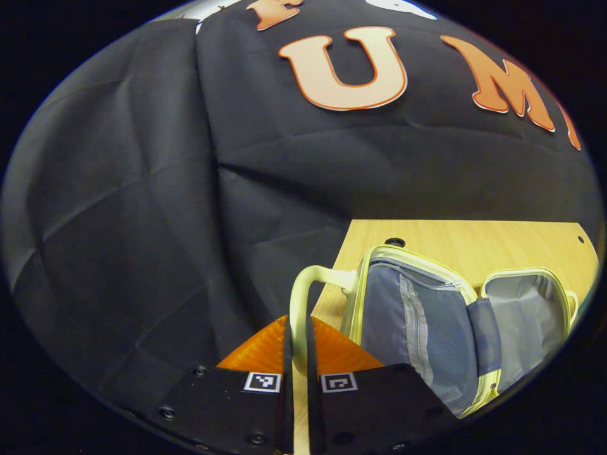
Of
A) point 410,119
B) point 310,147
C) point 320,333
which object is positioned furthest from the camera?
point 310,147

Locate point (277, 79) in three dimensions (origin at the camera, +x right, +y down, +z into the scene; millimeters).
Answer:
(-49, -332, 294)

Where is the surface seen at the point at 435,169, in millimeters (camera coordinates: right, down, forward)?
(247, -124, 307)

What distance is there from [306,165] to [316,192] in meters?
0.07

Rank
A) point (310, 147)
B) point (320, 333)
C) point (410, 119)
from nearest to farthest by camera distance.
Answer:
point (320, 333), point (410, 119), point (310, 147)

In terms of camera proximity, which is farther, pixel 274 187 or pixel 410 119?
pixel 274 187

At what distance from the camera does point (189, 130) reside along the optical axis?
336mm

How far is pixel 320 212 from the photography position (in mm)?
466

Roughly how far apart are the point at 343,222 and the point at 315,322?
36.7 centimetres

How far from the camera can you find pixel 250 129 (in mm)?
374

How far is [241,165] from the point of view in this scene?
0.42m

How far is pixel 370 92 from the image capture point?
257mm

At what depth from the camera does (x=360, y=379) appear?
5.5cm

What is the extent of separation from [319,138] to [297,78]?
150mm

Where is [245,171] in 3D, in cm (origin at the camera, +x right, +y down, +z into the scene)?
(-13.0, -14.4, 42.9)

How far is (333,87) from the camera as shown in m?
0.28

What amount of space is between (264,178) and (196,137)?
0.632ft

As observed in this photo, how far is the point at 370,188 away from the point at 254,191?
0.843 feet

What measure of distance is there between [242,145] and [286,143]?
0.10 m

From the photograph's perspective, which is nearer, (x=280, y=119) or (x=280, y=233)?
(x=280, y=119)

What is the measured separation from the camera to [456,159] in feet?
0.90

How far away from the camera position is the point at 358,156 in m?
0.35

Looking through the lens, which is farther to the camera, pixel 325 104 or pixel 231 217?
pixel 231 217
